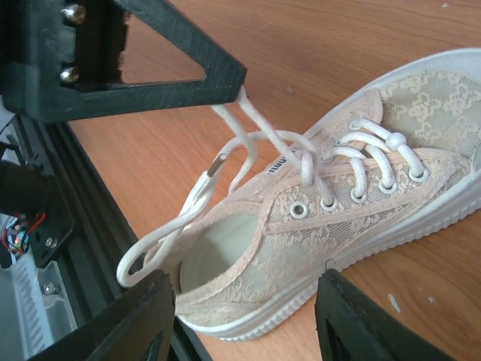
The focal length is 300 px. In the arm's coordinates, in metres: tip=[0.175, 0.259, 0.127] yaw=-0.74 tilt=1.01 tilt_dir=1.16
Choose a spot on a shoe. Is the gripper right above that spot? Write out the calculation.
Shoe: at (383, 173)
Spot straight below the gripper: (327, 308)
Offset right in the picture: about 0.048 m
Offset up in the picture: about 0.059 m
Picture right, in the arm's axes = (cos(yaw), sin(yaw)) = (cos(-0.74), sin(-0.74)) = (0.738, -0.674)
Picture up, in the arm's axes = (-sin(yaw), cos(yaw)) = (0.674, 0.738)
Move = offset right * picture right + offset up * picture up = 0.048 * (0.738, -0.674) + 0.059 * (0.674, 0.738) = (0.075, 0.011) m
Goal = tip + move = (0.175, 0.259) + (0.075, 0.011) = (0.250, 0.270) m
Distance to move = sqrt(0.075^2 + 0.011^2) = 0.076 m
Lined up (within 0.02 m)? 0.076 >= 0.02, so no
